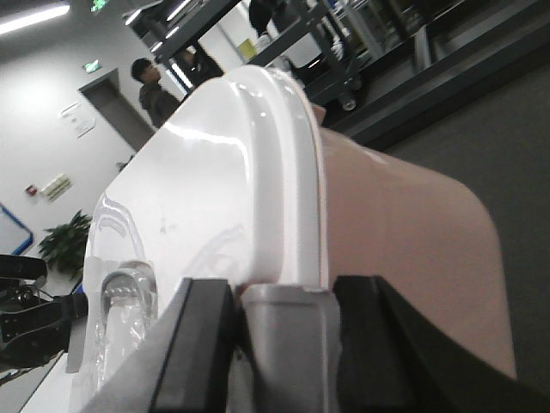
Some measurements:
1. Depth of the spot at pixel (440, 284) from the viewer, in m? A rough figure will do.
about 0.19m
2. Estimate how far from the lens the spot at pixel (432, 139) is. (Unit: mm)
about 957mm
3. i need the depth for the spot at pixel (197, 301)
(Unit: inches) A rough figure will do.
about 4in
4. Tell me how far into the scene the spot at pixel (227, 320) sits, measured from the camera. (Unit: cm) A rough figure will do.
about 10cm
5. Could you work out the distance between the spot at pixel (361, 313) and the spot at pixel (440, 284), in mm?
about 107mm
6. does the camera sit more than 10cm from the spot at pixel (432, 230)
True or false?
true
